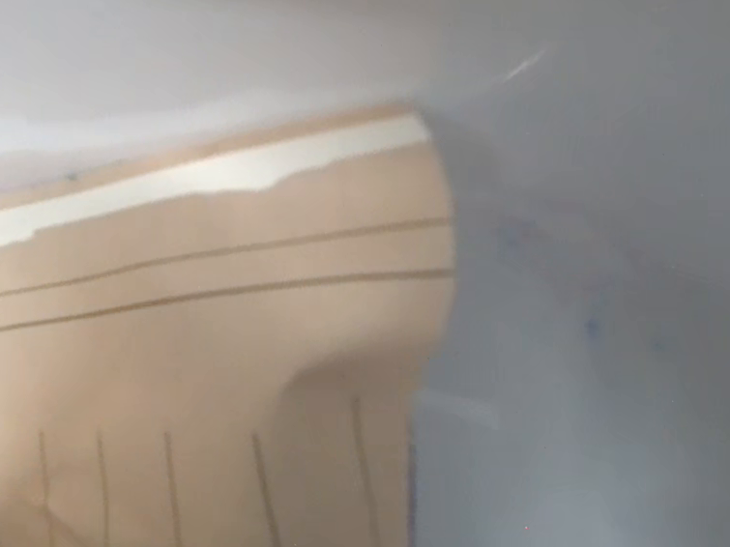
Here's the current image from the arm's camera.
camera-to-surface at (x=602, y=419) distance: 105 millimetres
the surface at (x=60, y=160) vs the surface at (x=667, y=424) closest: the surface at (x=60, y=160)
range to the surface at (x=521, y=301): 101 millimetres
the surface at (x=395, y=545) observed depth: 96 millimetres
